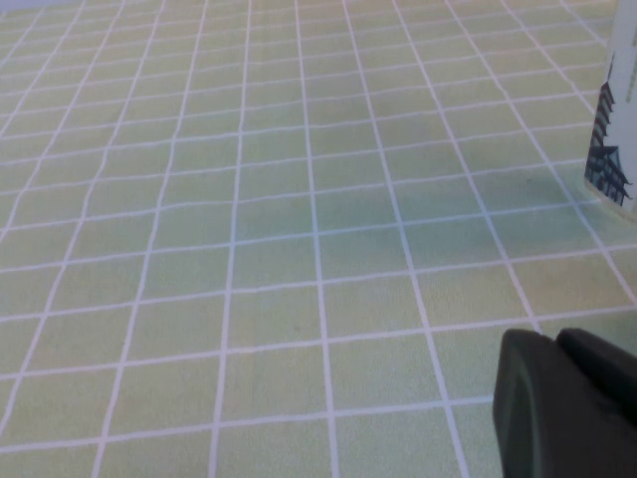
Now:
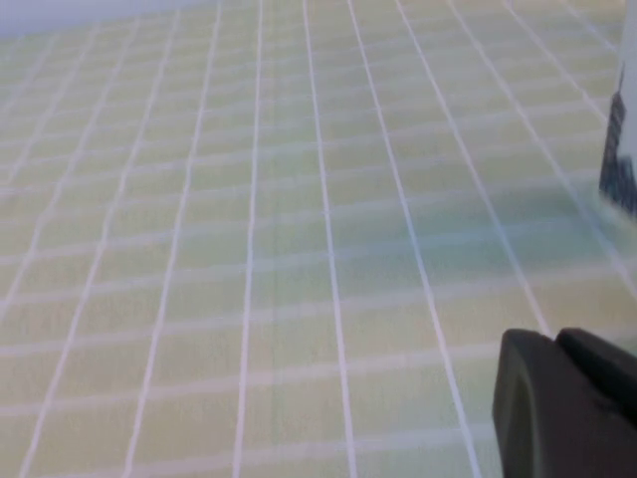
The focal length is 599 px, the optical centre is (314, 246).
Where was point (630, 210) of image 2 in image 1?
[615, 197]
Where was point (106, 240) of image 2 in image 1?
[86, 214]
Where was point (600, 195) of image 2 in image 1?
[586, 182]
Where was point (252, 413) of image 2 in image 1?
[232, 385]
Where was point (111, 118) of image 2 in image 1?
[95, 95]
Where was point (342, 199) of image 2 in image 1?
[328, 180]
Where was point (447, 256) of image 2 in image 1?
[432, 236]
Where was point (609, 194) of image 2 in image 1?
[595, 182]
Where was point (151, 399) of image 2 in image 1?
[129, 370]
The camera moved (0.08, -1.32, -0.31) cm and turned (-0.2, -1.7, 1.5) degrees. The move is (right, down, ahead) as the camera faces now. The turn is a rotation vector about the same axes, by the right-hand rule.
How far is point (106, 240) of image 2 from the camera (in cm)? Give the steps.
Same point in image 1: (86, 214)
Lens distortion: small
Without the rotation = (86, 214) rotated by (0.2, 1.7, -1.5) degrees = (105, 218)
Parallax in y = 218 - 240 = -22 px
Pixels from centre = 218 - 246 = -28 px
Depth = (focal length × move down - pixels from centre × move ahead) / parallax = (599 × (-1.32) - (-28) × (-0.31)) / (-22) = (-790.68 - 8.68) / (-22) = -799.36 / (-22) = 36.3 cm
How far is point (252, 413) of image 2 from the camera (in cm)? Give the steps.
Same point in image 1: (232, 385)
Lens distortion: small
Without the rotation = (232, 385) rotated by (0.2, 1.7, -1.5) degrees = (254, 384)
Parallax in y = 384 - 413 = -29 px
Pixels from centre = 384 - 246 = 138 px
Depth = (focal length × move down - pixels from centre × move ahead) / parallax = (599 × (-1.32) - 138 × (-0.31)) / (-29) = (-790.68 - (-42.78)) / (-29) = -747.9 / (-29) = 25.8 cm
